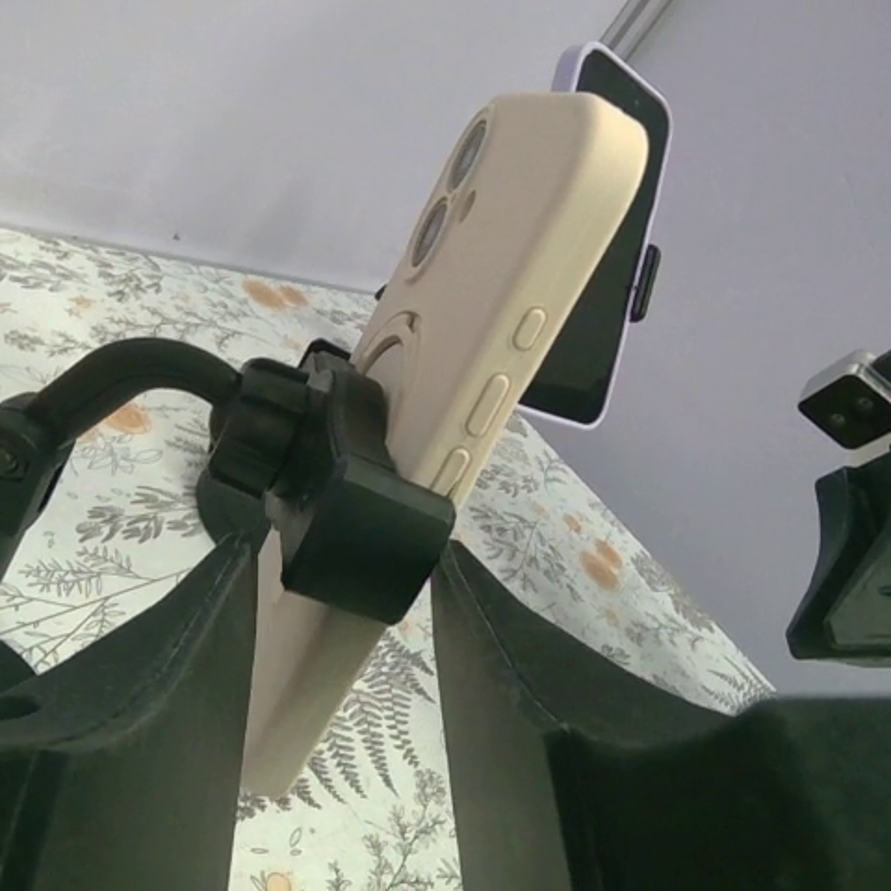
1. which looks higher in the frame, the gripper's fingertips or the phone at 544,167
the phone at 544,167
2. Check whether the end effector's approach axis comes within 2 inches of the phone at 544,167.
no
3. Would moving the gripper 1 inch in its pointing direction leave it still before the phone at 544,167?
yes
